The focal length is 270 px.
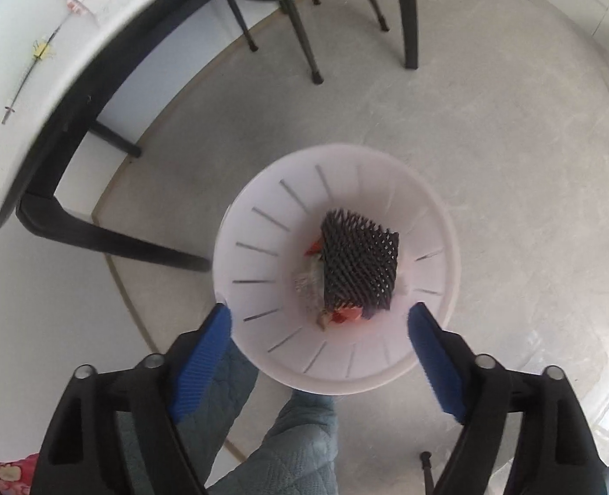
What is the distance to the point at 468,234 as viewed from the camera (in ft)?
2.219

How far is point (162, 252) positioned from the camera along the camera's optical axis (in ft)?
2.182

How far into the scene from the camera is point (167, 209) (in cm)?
96.8

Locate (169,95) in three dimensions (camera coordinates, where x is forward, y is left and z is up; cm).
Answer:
(95.6, 61.6, 66.8)

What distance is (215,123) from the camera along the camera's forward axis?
3.126 feet

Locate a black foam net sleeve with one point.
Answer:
(358, 265)

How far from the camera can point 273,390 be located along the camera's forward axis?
2.581ft

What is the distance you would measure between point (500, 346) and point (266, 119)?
108.5 cm

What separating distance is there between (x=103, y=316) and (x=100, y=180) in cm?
63.8

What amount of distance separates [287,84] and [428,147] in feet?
1.853

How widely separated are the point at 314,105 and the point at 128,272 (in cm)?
101.2

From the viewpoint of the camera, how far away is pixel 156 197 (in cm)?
99.4

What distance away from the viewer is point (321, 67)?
85.9 centimetres

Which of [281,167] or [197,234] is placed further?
[197,234]

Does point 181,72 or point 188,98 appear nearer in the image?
point 181,72

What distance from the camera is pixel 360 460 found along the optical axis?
68.6 centimetres

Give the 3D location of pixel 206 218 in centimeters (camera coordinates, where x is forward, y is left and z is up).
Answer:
(90.9, 34.6, 10.0)

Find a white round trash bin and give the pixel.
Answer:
(267, 263)

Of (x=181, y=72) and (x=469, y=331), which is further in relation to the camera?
(x=181, y=72)
